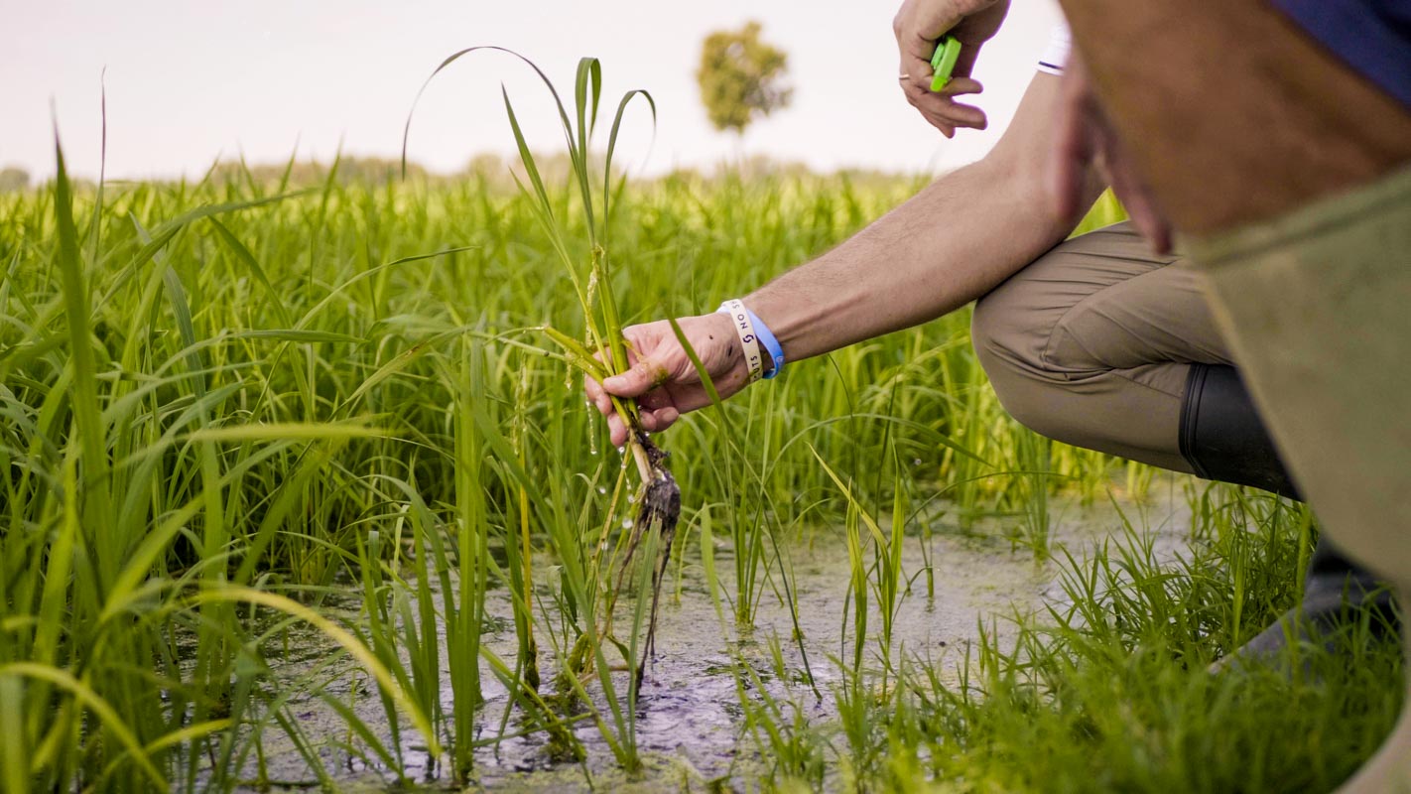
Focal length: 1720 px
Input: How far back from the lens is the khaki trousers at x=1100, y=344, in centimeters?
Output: around 131 centimeters
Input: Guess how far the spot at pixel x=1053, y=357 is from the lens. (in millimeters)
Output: around 1339 millimeters
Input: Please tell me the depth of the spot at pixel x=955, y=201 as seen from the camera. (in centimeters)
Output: around 137 centimeters
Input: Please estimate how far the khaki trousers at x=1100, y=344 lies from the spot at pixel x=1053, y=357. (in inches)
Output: around 2 inches
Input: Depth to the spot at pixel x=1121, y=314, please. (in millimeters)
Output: around 1291 millimeters
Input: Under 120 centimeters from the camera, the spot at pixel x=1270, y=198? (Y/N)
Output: Y
